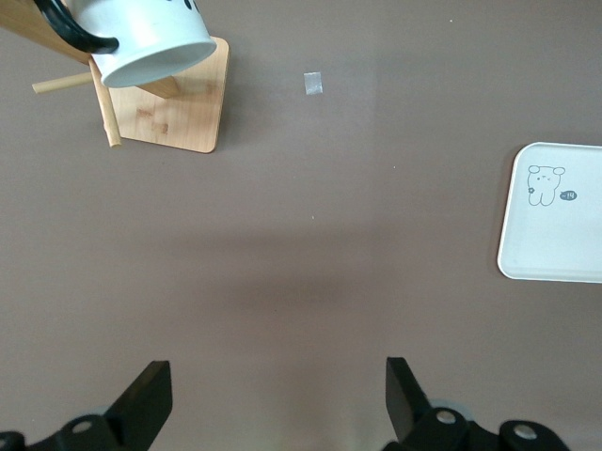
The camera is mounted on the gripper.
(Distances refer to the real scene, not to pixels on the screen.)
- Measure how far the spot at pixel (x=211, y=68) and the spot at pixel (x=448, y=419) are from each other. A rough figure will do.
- About 53 cm.
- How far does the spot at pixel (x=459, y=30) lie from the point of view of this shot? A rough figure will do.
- About 52 cm.
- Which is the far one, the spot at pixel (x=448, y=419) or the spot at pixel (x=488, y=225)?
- The spot at pixel (x=488, y=225).
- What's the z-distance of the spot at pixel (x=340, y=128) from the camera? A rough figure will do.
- About 55 cm.
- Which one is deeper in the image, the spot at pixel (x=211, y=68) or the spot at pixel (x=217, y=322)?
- The spot at pixel (x=217, y=322).
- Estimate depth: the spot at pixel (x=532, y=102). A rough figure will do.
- About 55 cm.
